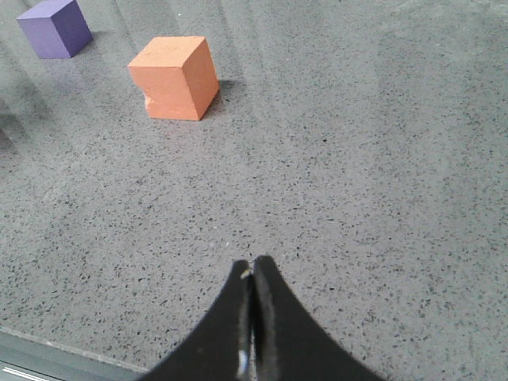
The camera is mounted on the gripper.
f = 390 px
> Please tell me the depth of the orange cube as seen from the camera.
In camera coordinates, the orange cube has a depth of 14.3 inches.
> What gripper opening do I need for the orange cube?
In reality, the orange cube is 3.4 inches wide.
